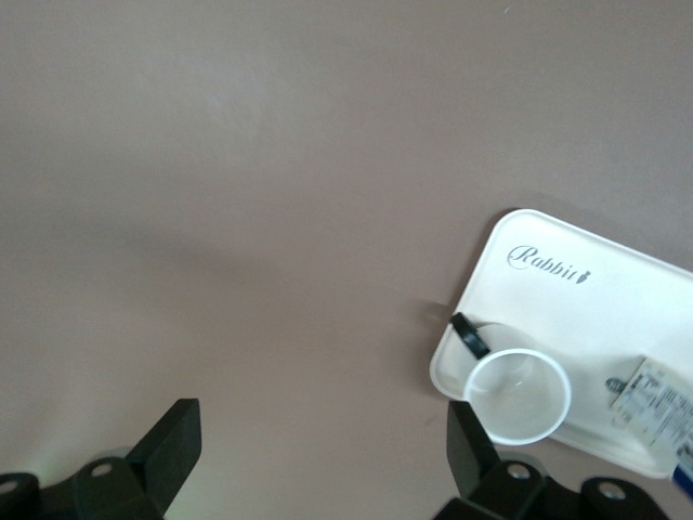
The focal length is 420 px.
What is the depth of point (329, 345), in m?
0.478
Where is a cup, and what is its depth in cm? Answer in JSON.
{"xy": [518, 394], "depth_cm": 46.1}
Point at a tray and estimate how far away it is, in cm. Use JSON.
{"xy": [602, 306], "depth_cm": 44.3}
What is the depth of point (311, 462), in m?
0.507
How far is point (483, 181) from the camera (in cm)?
43.3
